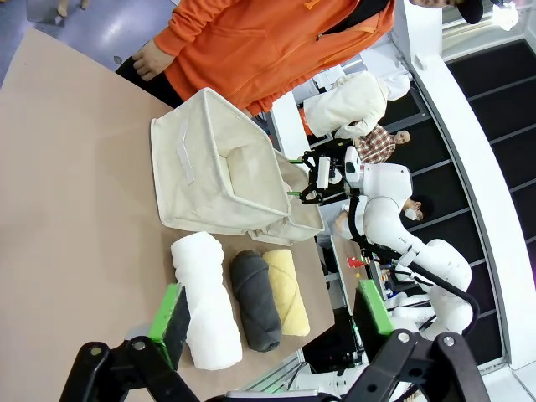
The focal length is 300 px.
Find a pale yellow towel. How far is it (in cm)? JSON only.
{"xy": [286, 289], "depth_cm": 72.0}
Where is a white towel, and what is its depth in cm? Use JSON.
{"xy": [205, 305], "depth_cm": 43.0}
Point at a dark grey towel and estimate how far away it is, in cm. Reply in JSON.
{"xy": [255, 298], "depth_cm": 58.2}
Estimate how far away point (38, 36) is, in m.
0.330
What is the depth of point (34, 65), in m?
0.321
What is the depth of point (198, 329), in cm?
41.5
